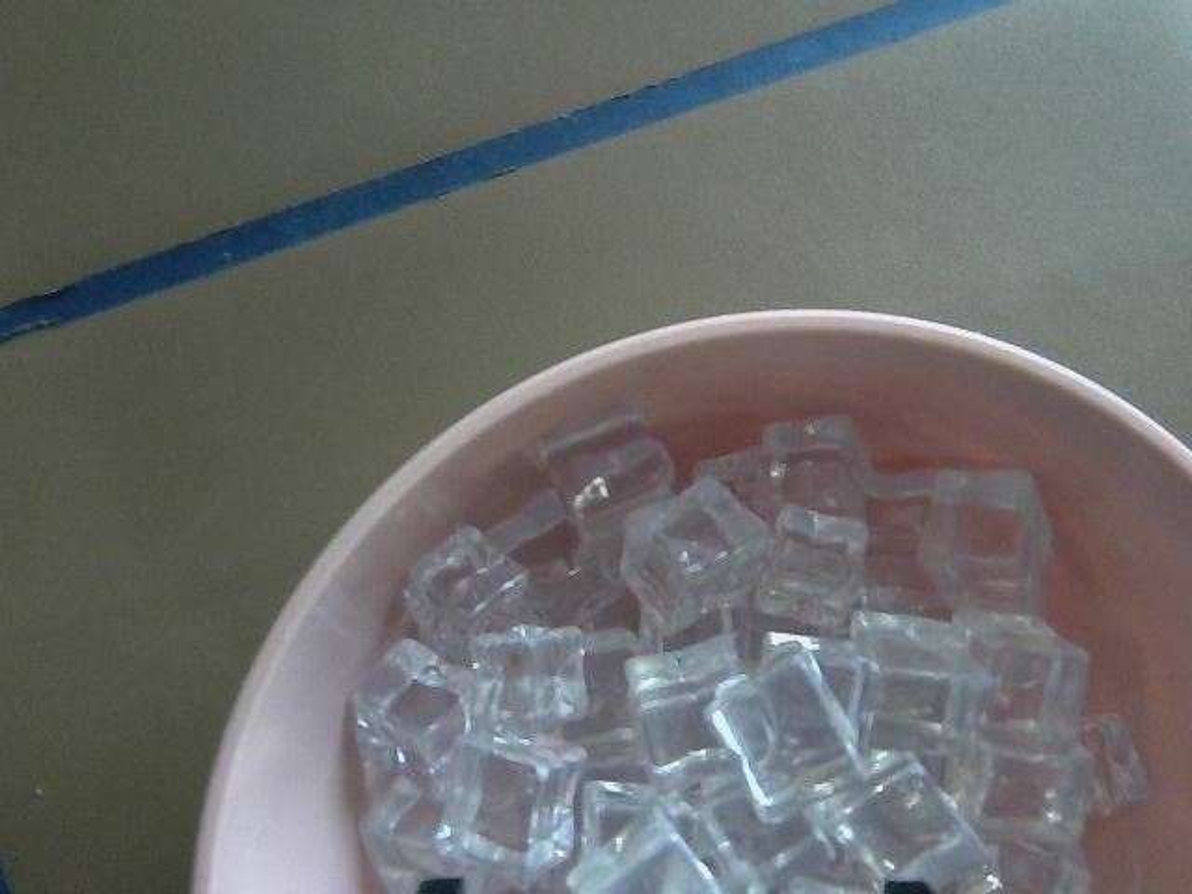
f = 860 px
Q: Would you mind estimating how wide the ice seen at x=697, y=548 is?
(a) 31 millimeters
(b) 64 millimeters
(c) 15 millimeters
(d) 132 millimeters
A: (a)
